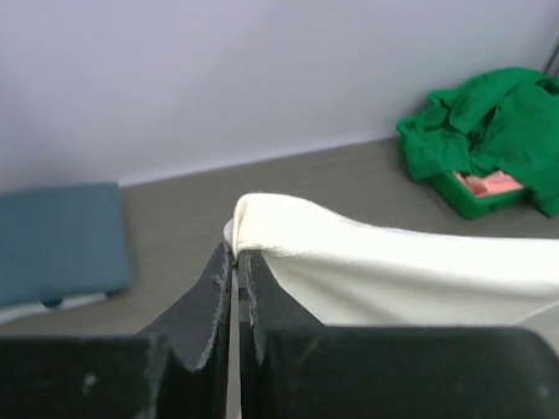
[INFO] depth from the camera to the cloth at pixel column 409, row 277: 178 mm.
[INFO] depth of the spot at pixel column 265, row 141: 946 mm.
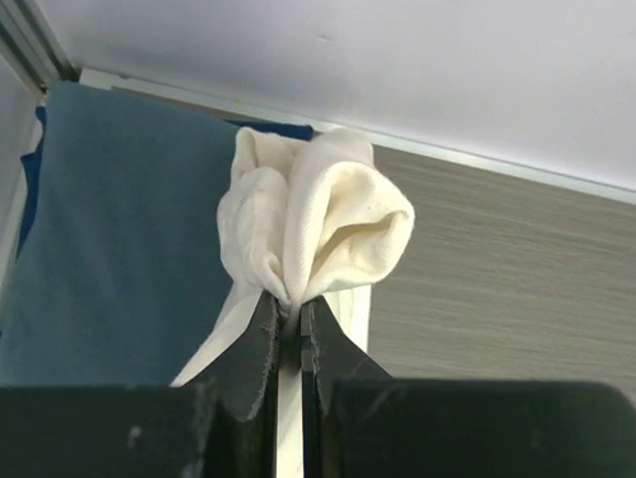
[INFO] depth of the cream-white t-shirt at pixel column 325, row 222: 137 mm.
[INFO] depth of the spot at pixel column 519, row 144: 438 mm.
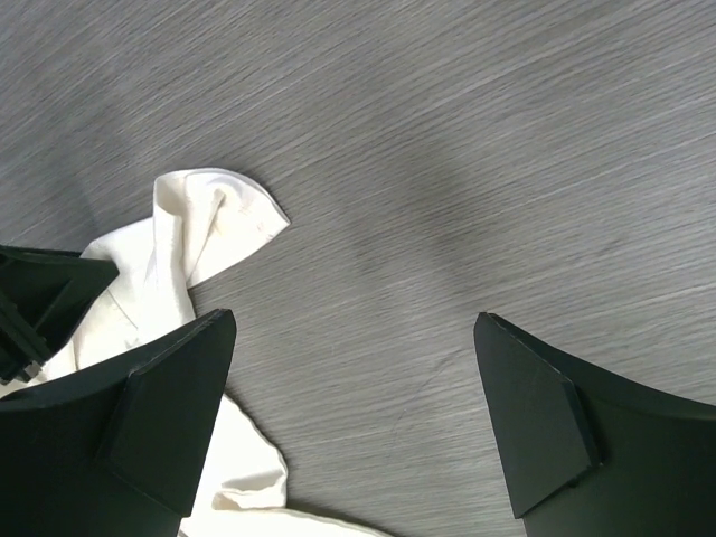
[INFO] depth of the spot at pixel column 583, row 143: 213 mm.
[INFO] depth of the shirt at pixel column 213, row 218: 282 mm.
